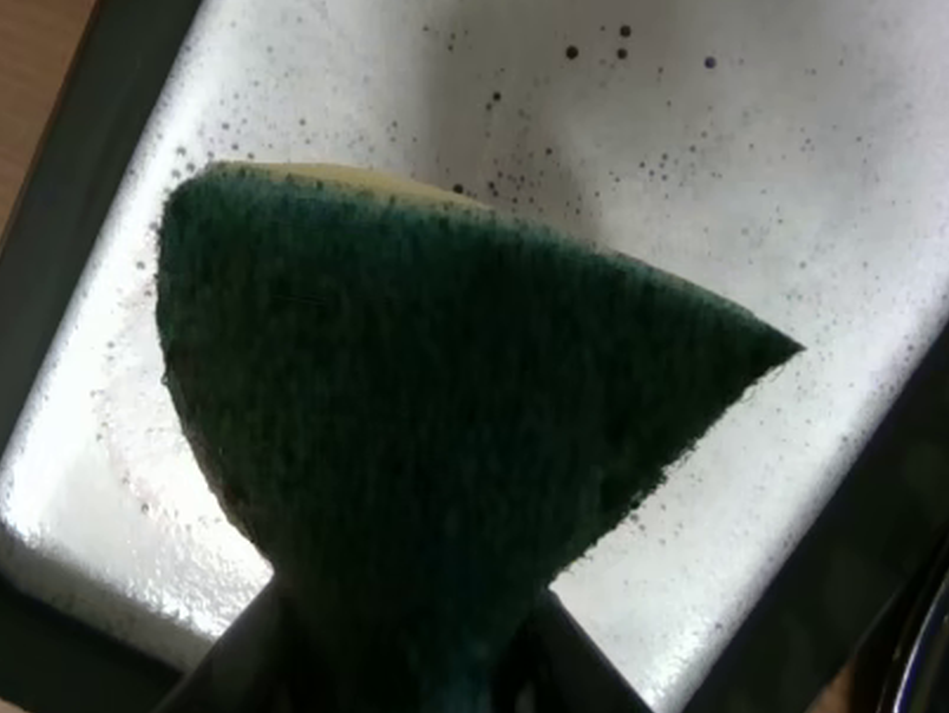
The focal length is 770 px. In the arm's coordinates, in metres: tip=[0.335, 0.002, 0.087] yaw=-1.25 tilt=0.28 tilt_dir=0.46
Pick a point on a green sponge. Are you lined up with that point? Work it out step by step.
Green sponge: pixel (426, 437)
Spot straight below the gripper: (401, 614)
Gap right in the image ≈ 0.003 m
Gap up in the image ≈ 0.029 m
Image right, in the arm's axes = (cos(yaw), sin(yaw)) = (cos(-1.25), sin(-1.25)) = (0.315, -0.949)
Image up, in the arm's axes = (-sin(yaw), cos(yaw)) = (0.949, 0.315)
Move = gap right · image right + gap up · image up = 0.003 · (0.315, -0.949) + 0.029 · (0.949, 0.315) = (0.028, 0.006) m
New position = tip + move = (0.335, 0.002) + (0.028, 0.006) = (0.363, 0.008) m
Length of the move = √(0.028² + 0.006²) = 0.029 m
Lined up (within 0.02 m)? 0.029 ≥ 0.02, so no
